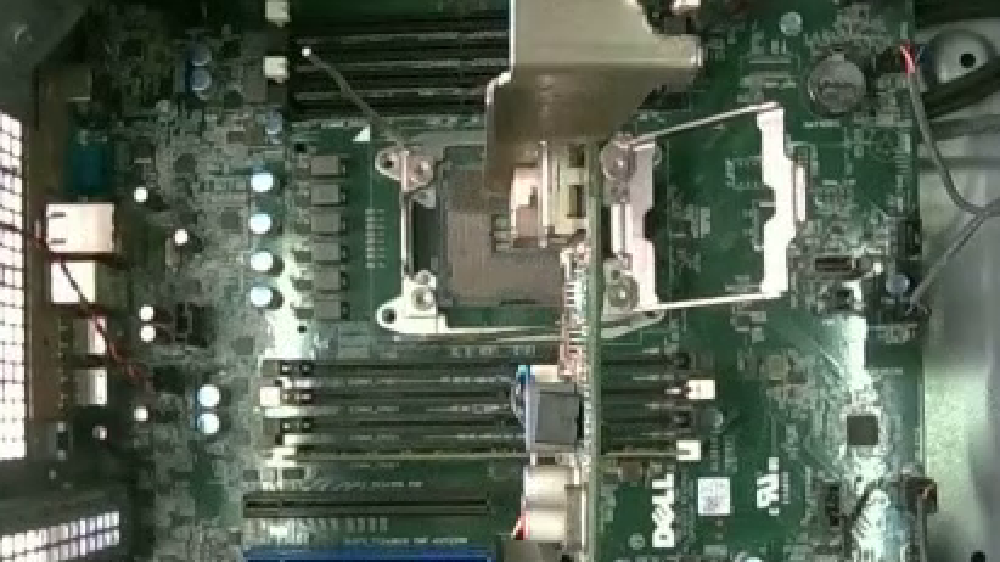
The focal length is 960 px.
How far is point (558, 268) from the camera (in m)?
0.344
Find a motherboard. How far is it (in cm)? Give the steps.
Location: (354, 407)
Edge pixels: (79, 397), (918, 376)
Apparent size = √((918 - 79)² + (397 - 376)²) = 839 px
Actual size ≈ 29.7 cm
Depth = focal length × actual size / apparent size = 960 × 29.7 / 839 = 34.0 cm
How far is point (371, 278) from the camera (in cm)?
34.8
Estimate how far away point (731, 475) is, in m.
0.342
